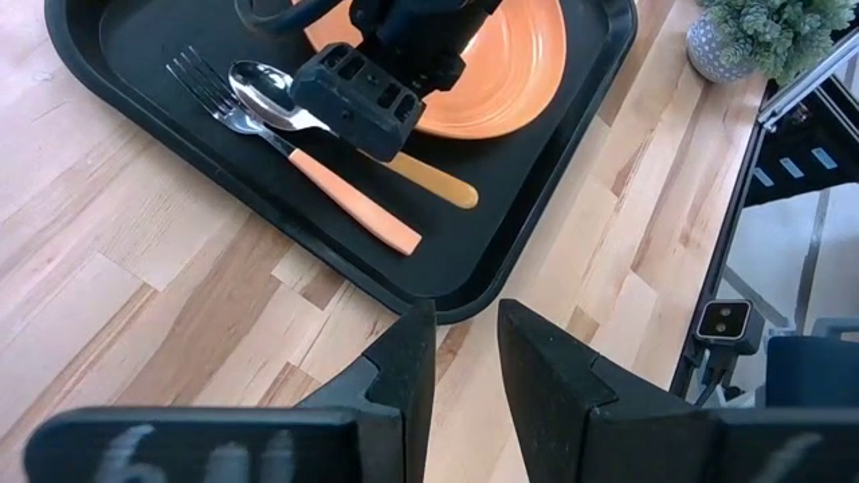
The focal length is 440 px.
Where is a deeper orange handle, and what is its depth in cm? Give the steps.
Location: (377, 220)
Edge pixels: (290, 157), (415, 248)
Size in pixels = sqrt((415 - 290)**2 + (248 - 157)**2) = 155 px
True size ~ 10.9 cm
Depth = focal length * true size / size in pixels = 440 * 10.9 / 155 = 30.9 cm
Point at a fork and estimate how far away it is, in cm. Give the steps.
Location: (192, 71)
Edge pixels: (175, 59), (410, 253)
Size in pixels = sqrt((410 - 175)**2 + (253 - 59)**2) = 305 px
True size ~ 21.1 cm
Depth = focal length * true size / size in pixels = 440 * 21.1 / 305 = 30.4 cm
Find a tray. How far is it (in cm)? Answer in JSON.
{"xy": [117, 39], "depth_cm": 28.4}
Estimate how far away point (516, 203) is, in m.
0.382
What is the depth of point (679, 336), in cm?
43.7
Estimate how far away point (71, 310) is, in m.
0.249
